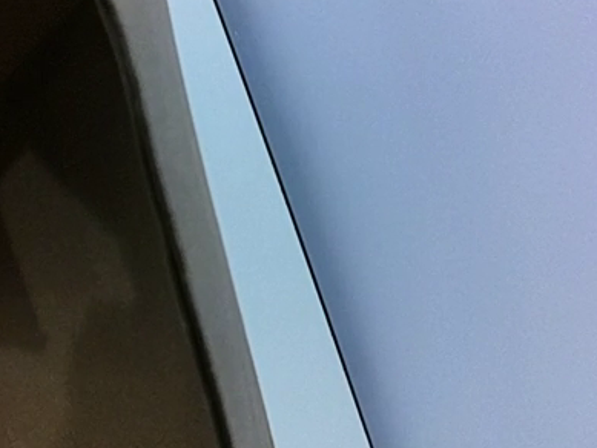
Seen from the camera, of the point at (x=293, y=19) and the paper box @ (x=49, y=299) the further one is the point at (x=293, y=19).
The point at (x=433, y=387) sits 55.1 centimeters from the camera.
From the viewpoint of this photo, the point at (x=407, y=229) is 50.4 centimeters away.
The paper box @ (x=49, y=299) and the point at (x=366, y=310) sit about 44.0 centimeters from each other.
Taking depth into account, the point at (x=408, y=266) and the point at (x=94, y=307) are 41.7 centimeters apart.
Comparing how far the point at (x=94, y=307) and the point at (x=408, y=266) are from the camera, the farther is the point at (x=408, y=266).
